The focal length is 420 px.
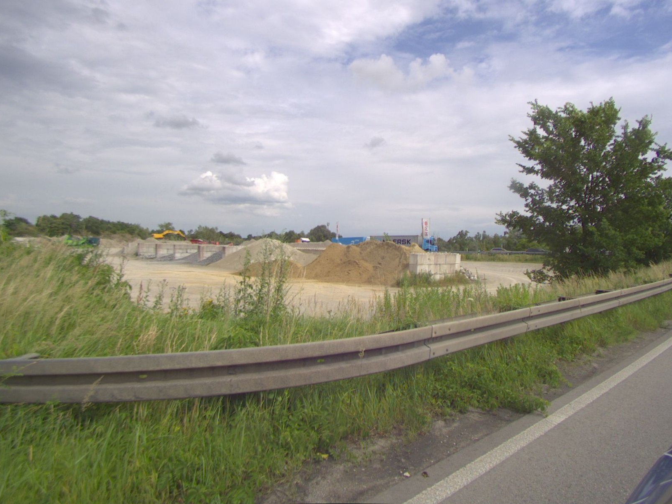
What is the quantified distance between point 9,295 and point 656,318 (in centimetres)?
1076

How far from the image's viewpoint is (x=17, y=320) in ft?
13.2

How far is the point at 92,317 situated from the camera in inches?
194

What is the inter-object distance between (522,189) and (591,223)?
338cm

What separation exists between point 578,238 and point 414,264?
16417 millimetres

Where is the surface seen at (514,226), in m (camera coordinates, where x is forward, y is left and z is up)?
(19.73, -8.51, 1.17)

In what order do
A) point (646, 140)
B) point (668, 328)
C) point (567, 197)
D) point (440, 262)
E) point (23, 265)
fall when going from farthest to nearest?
point (440, 262)
point (567, 197)
point (646, 140)
point (668, 328)
point (23, 265)

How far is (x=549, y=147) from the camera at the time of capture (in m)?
15.7

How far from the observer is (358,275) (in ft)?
115

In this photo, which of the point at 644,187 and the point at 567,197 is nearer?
the point at 644,187

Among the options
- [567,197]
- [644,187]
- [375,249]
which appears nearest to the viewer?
[644,187]

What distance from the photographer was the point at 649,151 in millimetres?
17779

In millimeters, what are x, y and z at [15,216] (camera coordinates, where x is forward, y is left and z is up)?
(8230, 6250, 677)

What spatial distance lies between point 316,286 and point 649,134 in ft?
70.7

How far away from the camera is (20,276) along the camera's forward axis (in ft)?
17.2

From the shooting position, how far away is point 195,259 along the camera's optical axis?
6073cm

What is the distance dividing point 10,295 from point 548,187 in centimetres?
2064

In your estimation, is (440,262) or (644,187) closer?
(644,187)

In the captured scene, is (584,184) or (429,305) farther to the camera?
(584,184)

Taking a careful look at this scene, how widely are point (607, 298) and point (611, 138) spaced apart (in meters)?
12.0

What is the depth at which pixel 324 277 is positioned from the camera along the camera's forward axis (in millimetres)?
36439

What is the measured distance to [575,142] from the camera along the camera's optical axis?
1603 centimetres

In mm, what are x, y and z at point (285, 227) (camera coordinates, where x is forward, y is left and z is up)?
(7005, 845, 386)
